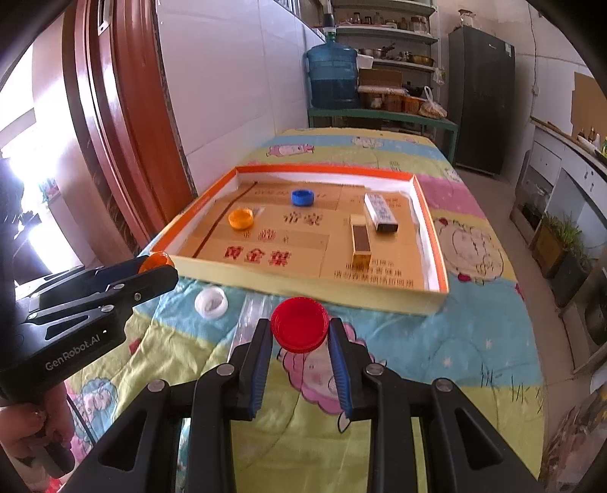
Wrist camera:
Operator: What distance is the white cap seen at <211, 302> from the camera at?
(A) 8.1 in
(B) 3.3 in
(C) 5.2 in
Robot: A
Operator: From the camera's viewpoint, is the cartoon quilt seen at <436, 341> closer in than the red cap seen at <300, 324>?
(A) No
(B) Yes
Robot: A
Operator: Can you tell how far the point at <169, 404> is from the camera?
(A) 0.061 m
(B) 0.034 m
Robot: A
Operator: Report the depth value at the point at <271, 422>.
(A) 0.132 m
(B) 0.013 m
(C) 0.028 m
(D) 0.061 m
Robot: A
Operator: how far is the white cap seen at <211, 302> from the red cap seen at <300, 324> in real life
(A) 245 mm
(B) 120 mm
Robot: B
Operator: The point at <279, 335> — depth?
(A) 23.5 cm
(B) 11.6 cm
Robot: B
